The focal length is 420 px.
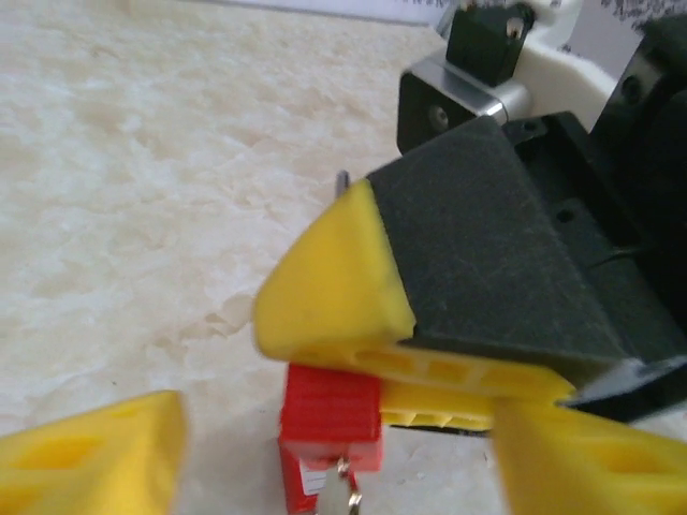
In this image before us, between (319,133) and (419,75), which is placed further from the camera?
(319,133)

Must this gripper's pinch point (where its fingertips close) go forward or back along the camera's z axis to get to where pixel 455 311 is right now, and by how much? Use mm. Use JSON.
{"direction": "back", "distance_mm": 26}

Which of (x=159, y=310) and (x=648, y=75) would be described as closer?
(x=648, y=75)

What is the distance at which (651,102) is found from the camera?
0.275 feet

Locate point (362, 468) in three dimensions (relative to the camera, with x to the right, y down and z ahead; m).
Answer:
(0.006, 0.049, 0.100)

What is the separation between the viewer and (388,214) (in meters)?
0.078

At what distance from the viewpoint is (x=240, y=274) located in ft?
1.058

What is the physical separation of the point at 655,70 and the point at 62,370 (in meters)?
0.290

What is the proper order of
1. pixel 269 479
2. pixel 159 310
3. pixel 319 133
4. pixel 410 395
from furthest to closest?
pixel 319 133 → pixel 159 310 → pixel 269 479 → pixel 410 395

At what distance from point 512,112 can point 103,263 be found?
26.9 cm

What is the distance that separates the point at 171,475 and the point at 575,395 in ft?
0.270

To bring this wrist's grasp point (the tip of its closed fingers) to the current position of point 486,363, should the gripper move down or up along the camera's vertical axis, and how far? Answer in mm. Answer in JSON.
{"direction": "up", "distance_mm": 17}

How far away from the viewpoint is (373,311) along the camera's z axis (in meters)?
0.071

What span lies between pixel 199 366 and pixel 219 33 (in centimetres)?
41.8

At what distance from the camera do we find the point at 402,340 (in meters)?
0.070

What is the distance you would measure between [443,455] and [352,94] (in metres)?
0.427

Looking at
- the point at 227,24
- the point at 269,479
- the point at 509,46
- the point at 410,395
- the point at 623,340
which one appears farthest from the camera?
the point at 227,24

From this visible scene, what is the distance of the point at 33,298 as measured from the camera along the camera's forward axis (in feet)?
0.843

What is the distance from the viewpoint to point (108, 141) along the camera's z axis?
349 millimetres

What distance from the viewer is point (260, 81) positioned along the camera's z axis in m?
0.479

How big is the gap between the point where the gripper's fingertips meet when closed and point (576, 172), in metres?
0.076

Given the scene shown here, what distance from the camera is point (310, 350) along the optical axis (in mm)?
82

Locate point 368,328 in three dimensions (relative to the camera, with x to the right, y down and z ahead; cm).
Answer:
(0.5, 1.1, 7.1)

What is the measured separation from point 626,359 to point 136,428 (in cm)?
8.1

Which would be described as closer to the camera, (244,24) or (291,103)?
(291,103)

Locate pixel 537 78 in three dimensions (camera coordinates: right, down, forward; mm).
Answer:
(61, -56, 128)

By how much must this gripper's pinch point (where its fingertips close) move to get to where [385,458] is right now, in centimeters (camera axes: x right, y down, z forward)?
(3.2, 9.8, 18.7)
